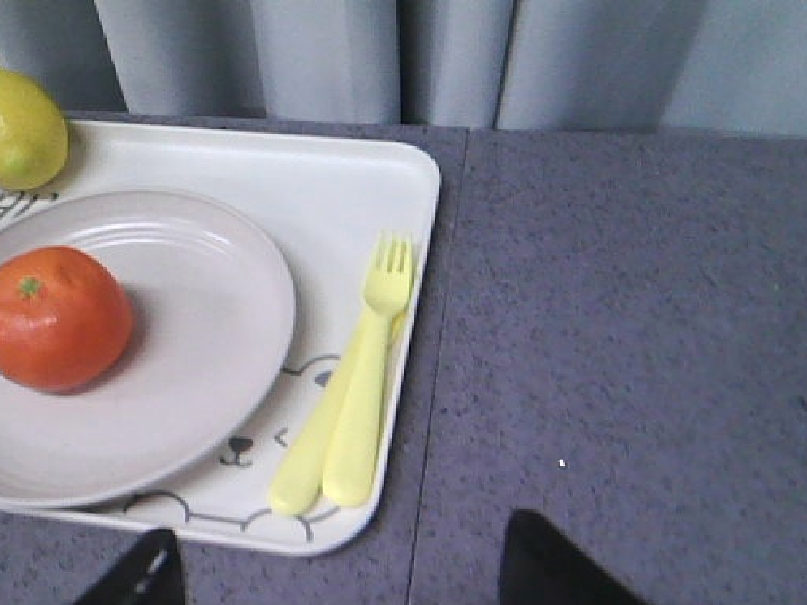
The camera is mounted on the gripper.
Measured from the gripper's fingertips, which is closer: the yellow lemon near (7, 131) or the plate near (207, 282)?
The plate
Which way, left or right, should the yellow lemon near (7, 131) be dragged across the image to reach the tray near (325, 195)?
Right
